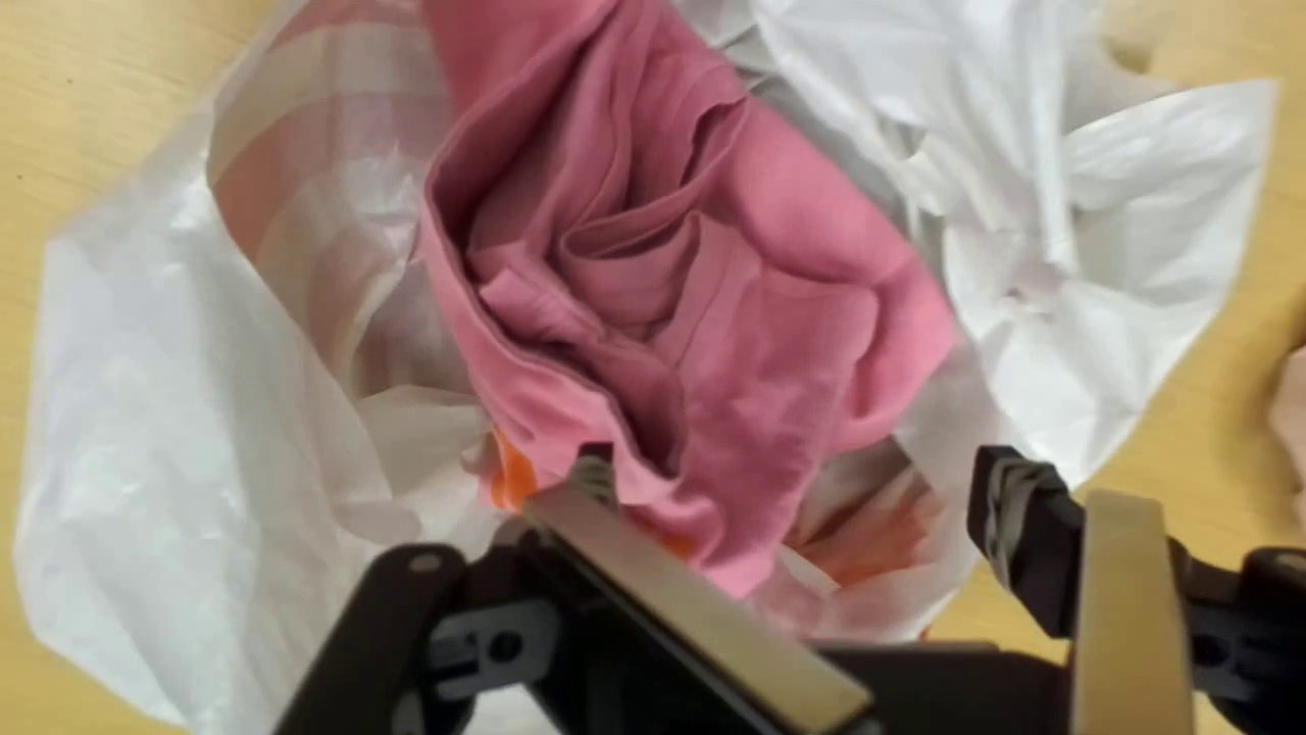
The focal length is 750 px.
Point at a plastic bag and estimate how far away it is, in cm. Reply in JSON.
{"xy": [154, 460], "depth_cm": 17.7}
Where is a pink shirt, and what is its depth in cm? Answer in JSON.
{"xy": [775, 338], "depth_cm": 24.7}
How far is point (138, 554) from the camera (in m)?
0.175
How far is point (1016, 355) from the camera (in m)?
0.248
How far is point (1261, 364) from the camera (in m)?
0.299
